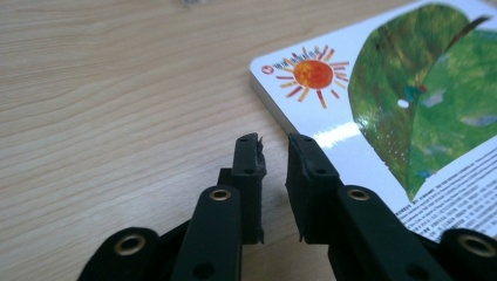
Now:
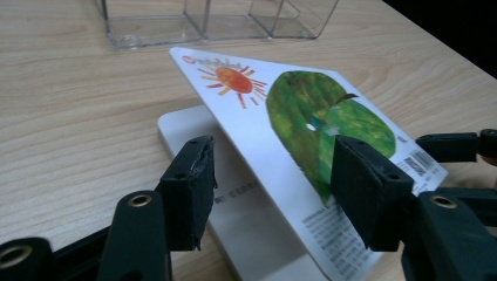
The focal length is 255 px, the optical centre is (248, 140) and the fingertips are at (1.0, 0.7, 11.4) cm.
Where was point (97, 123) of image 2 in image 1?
[179, 80]
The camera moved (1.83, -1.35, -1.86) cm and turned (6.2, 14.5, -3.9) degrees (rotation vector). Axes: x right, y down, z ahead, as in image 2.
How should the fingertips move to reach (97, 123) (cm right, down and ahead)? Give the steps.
Match in image 1: (179, 80)
Lens distortion: small
With the camera's turn undone = (179, 80) rotated by (-6.2, -14.5, 3.9) degrees = (109, 97)
Disparity in y = 97 - 123 = -26 px
Pixels from centre = 97 - 140 = -43 px
Depth = (focal length * move down - pixels from centre * move ahead) / disparity = (255 * (-1.35) - (-43) * (-1.86)) / (-26) = (-344.25 - 79.98) / (-26) = -424.23 / (-26) = 16.3 cm
Right of the camera = (x - centre x) * depth / focal length = (97 - 248) * 16.3 / 255 = -9.7 cm
Down from the camera = (y - centre y) * depth / focal length = (123 - 140) * 16.3 / 255 = -1.1 cm
From the fingertips = (right, down, depth) - fingertips = (-9.7, -1.1, 16.3) - (1.0, 0.7, 11.4) = (-10.7, -1.8, 4.9) cm
Between the fingers? no
